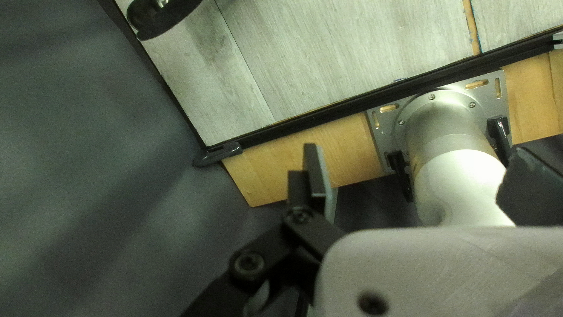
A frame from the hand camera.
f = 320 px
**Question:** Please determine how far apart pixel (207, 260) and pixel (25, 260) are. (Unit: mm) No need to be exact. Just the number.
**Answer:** 260

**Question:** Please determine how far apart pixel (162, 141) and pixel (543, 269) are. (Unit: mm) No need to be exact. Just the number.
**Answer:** 561

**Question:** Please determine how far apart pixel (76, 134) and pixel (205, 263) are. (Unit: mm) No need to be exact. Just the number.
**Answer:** 279

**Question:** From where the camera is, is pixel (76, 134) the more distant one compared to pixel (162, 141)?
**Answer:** No.

